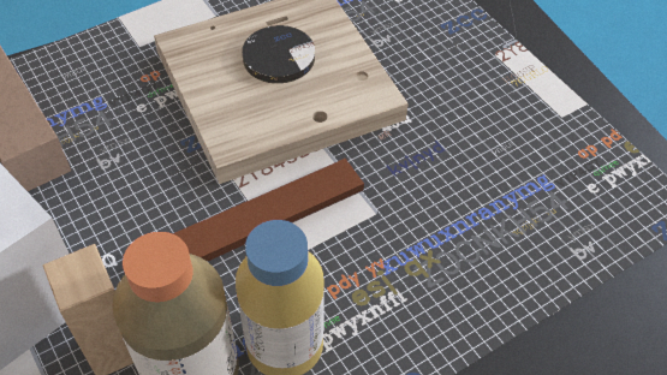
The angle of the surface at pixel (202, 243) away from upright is 90 degrees.
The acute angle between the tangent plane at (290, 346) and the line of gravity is 0 degrees.
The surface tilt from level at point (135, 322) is 59 degrees.
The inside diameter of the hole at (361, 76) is 1 cm.
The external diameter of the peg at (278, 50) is 5 cm.
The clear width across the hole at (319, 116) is 1 cm.
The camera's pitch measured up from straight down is 37 degrees.
